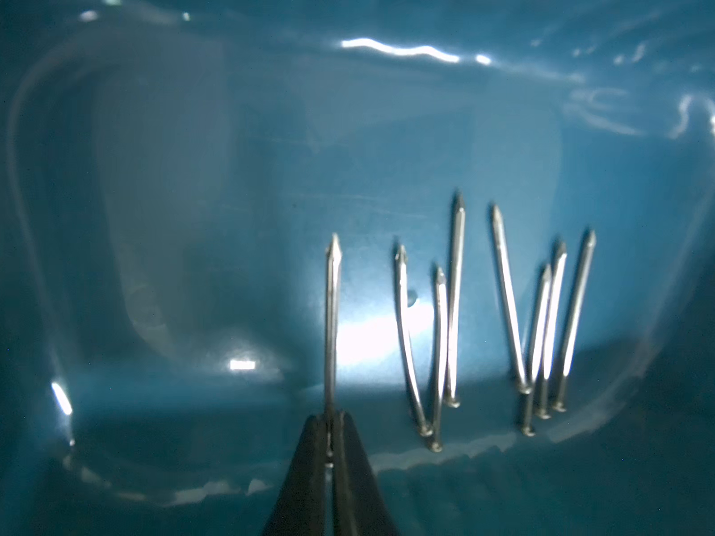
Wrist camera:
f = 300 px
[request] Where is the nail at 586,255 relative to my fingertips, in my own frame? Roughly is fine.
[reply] Head 9 centimetres right, 4 centimetres up and 3 centimetres forward.
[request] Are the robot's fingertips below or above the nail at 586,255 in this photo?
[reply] In the photo, the robot's fingertips are below the nail at 586,255.
